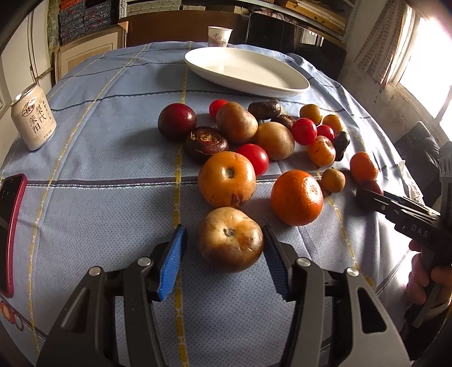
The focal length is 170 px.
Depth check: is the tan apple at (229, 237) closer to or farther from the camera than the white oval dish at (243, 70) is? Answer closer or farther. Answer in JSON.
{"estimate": "closer"}
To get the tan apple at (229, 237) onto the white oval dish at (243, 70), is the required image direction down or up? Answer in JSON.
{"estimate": "up"}
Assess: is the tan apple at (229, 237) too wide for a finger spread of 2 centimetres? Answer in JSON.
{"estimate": true}
